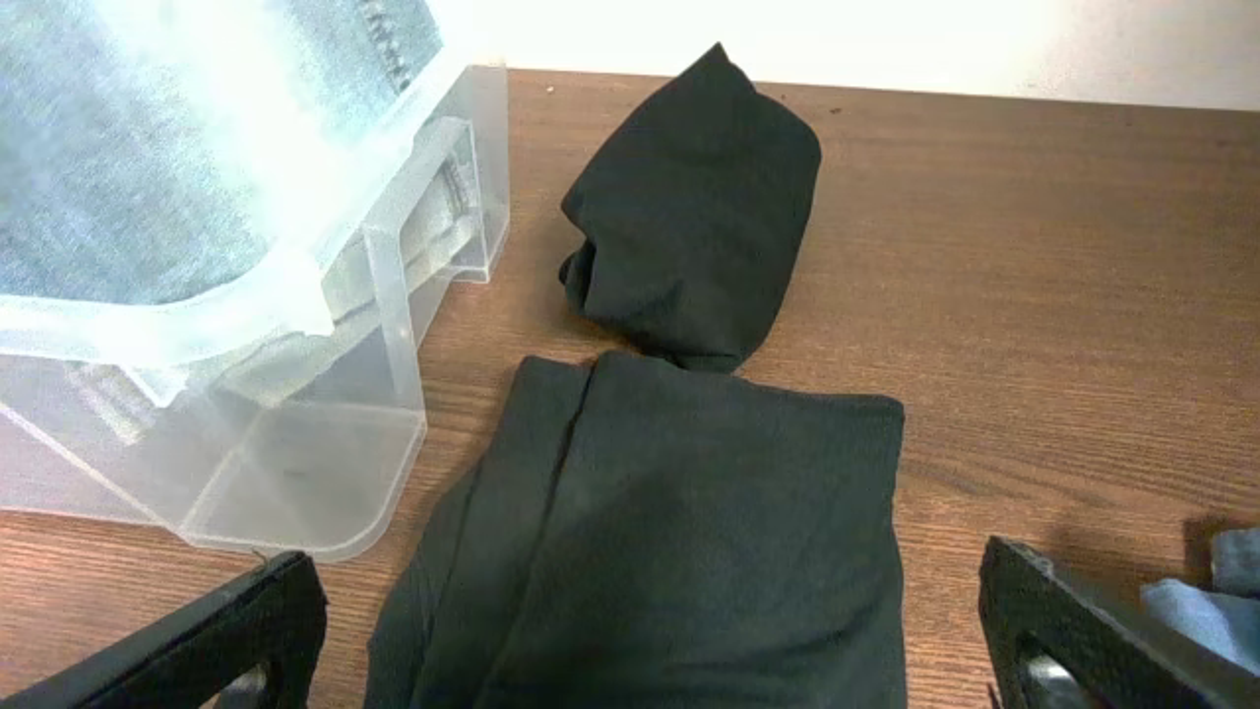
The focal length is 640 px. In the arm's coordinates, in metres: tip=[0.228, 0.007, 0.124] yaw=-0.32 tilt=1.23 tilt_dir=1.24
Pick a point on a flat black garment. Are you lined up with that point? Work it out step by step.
Flat black garment: at (690, 534)
Where the gripper would land, going straight down: below the image
Offset right in the image ~ 0.026 m
Offset up in the image ~ 0.075 m
Image right, in the arm's axes = (cos(yaw), sin(yaw)) = (cos(-0.32), sin(-0.32)) = (0.949, -0.315)
Image up, in the arm's axes = (-sin(yaw), cos(yaw)) = (0.315, 0.949)
Move = offset right * image right + offset up * image up = 0.026 * (0.949, -0.315) + 0.075 * (0.315, 0.949) = (0.048, 0.063) m
Target = tip + move = (0.228, 0.007) + (0.048, 0.063) = (0.276, 0.070) m
Distance to move = sqrt(0.048**2 + 0.063**2) = 0.079 m
Lined up (within 0.02 m)? 0.079 >= 0.02, so no
